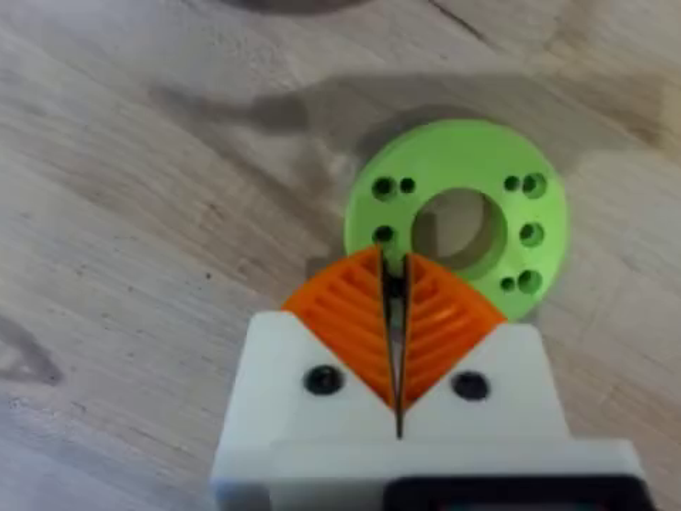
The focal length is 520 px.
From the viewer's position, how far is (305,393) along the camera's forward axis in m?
0.135

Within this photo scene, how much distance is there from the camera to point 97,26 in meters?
0.209

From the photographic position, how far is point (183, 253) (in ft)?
0.733

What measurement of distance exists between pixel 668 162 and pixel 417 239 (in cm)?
11.3

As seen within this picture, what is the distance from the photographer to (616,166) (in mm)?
211

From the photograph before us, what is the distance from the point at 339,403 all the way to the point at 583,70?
0.169m

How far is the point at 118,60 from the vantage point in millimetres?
211

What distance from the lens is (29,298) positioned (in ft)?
0.751

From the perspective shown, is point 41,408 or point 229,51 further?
point 41,408

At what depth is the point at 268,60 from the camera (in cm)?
20.8

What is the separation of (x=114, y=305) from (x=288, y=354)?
0.369 ft

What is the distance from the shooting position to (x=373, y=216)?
7.83 inches

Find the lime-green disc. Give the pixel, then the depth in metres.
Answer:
(457, 224), 0.211 metres

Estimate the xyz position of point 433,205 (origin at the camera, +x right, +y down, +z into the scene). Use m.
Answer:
(0.038, -0.021, 0.211)

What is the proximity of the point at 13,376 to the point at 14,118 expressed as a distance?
10.8cm

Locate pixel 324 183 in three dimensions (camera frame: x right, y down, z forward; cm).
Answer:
(-0.6, -3.0, 21.6)

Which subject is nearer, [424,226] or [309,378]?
[309,378]
